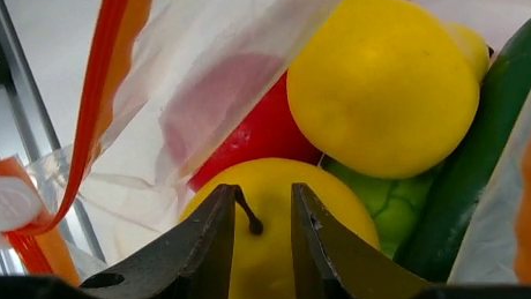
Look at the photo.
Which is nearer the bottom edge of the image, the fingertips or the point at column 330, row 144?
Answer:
the fingertips
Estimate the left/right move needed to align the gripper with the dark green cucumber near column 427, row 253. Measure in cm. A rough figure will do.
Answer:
right by 6 centimeters
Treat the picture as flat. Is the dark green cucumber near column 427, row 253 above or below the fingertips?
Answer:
below
